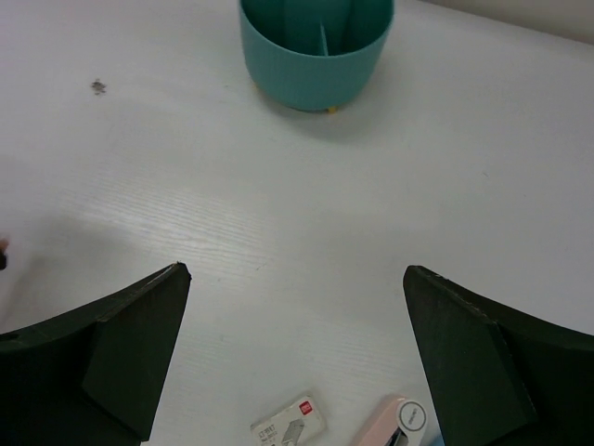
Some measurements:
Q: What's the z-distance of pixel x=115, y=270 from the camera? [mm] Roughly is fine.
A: 330
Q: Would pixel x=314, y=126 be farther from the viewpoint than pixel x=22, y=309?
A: Yes
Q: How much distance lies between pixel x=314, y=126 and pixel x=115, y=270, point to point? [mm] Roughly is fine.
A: 247
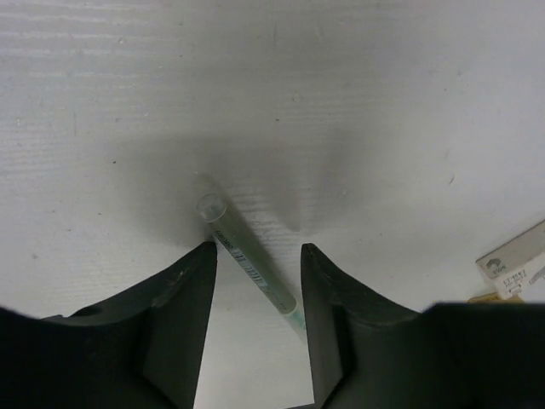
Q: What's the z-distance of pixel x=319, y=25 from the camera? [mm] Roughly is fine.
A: 100
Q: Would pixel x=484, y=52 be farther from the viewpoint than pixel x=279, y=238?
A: No
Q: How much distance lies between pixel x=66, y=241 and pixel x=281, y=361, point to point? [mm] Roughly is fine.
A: 158
